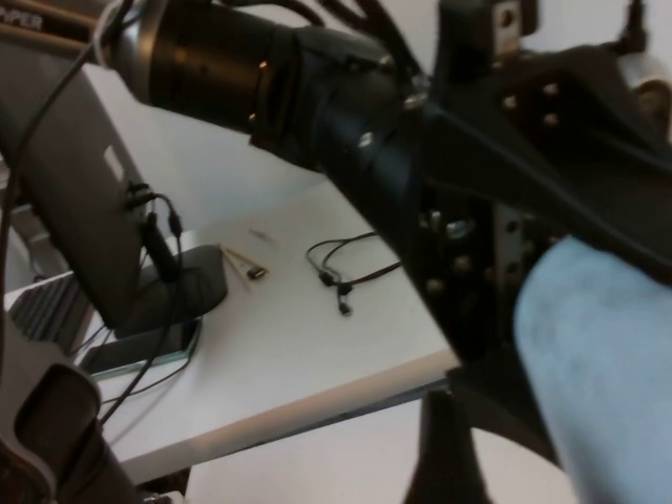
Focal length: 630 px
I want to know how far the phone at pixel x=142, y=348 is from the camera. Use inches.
31.2 inches

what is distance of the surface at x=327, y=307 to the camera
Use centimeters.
75.4 centimeters

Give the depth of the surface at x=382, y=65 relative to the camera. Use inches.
10.2 inches

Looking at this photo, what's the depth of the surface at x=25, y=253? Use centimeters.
234.8 centimeters

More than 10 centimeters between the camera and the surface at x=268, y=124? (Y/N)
Y

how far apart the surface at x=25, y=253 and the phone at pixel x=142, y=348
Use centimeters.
179.8 centimeters

